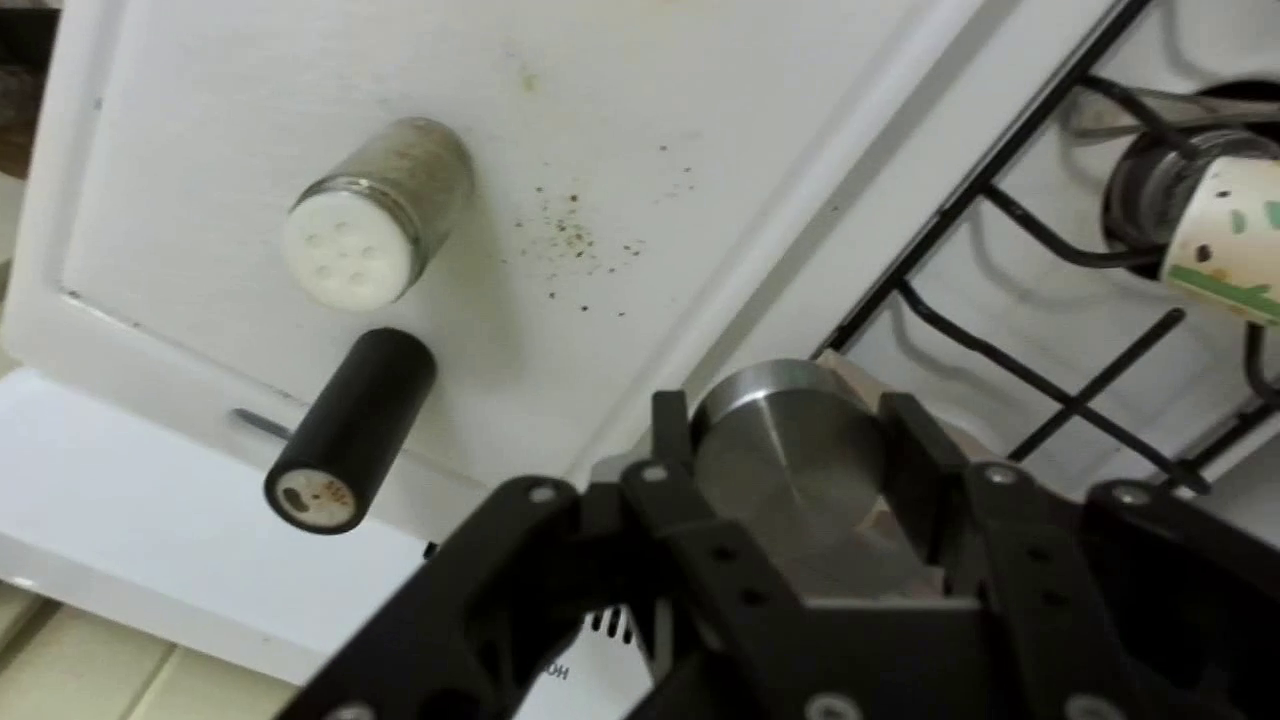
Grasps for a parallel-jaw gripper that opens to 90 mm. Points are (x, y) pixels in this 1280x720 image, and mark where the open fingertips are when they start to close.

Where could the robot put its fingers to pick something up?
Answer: [[300, 146], [452, 279]]

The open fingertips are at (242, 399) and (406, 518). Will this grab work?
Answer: Yes

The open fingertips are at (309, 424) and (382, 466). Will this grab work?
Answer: No

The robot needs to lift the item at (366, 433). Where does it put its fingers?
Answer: [[275, 410], [414, 479]]

